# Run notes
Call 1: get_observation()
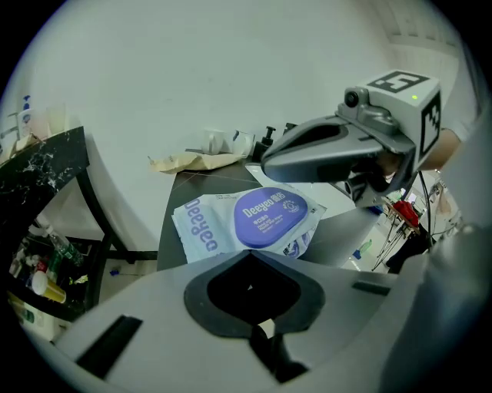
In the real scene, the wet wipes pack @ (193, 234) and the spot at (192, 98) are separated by 0.416 metres, point to point.
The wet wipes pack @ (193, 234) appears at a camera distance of 0.106 metres.
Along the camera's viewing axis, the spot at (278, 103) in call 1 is 0.398 metres out.
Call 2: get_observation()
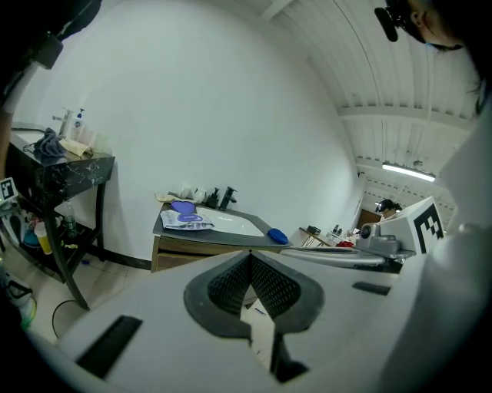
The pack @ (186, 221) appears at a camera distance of 0.406 metres.
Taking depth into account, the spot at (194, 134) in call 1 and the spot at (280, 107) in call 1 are 0.368 metres apart.
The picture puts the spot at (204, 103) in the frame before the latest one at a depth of 0.314 metres.
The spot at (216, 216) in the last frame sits 0.727 metres from the camera.
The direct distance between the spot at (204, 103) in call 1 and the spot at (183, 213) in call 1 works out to 0.391 metres.
